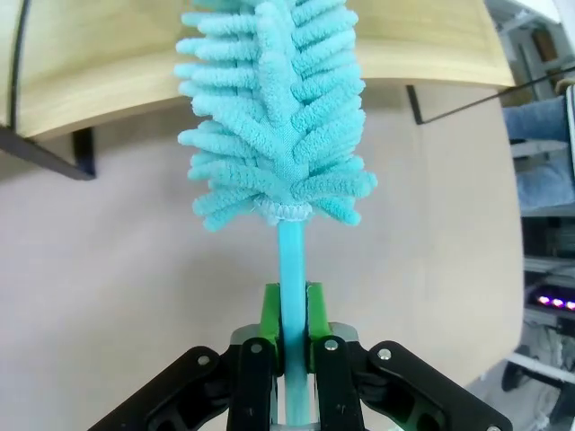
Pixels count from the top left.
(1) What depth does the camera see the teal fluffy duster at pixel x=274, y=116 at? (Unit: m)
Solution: Approx. 0.11 m.
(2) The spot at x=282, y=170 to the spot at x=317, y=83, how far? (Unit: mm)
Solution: Approx. 34 mm.
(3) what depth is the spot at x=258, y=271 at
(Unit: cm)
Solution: Approx. 34 cm.
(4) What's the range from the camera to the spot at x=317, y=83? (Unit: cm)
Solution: Approx. 11 cm.
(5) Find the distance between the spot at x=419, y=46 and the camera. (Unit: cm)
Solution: Approx. 21 cm.
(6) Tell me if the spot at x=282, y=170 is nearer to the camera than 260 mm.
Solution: Yes.
